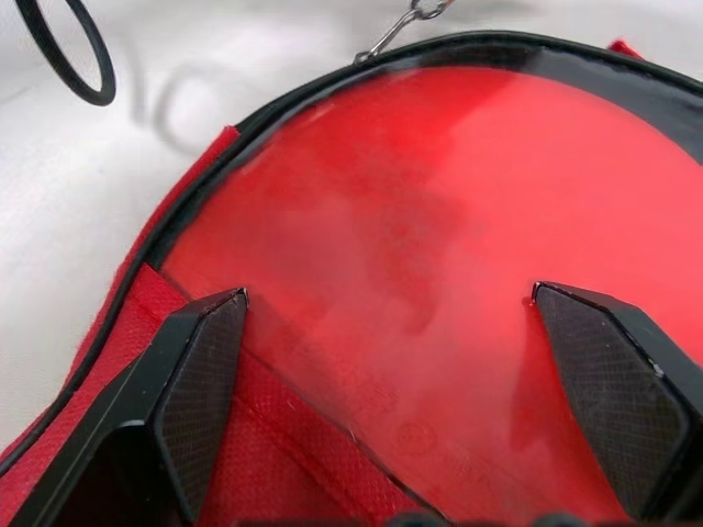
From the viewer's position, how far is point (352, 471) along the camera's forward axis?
83mm

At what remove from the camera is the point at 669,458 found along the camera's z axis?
61mm

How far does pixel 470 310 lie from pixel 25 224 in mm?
140

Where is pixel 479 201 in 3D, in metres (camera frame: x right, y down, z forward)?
(0.037, -0.017, 0.120)

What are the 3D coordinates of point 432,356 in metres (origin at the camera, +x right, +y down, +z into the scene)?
(0.020, 0.021, 0.099)

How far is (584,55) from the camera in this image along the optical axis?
149 millimetres

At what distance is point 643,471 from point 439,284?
5.4 cm

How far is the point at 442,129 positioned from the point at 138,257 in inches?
3.73

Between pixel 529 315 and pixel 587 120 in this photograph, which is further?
pixel 587 120

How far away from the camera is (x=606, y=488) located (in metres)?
0.085

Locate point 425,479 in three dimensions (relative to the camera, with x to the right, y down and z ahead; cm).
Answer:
(1.6, 4.3, 8.6)

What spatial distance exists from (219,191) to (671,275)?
0.121 metres

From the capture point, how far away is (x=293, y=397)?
0.300 feet

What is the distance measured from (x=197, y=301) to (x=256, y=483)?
3.8cm

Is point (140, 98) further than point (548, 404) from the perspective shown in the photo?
Yes

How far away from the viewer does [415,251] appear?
112 mm

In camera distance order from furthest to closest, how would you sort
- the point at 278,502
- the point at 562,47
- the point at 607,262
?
1. the point at 562,47
2. the point at 607,262
3. the point at 278,502

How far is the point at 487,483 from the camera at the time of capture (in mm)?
85

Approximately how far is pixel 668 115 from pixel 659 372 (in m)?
0.112

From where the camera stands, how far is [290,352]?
3.93 inches

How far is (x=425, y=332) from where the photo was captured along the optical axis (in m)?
0.102

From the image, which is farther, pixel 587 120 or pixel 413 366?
pixel 587 120

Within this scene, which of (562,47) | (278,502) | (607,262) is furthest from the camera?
(562,47)
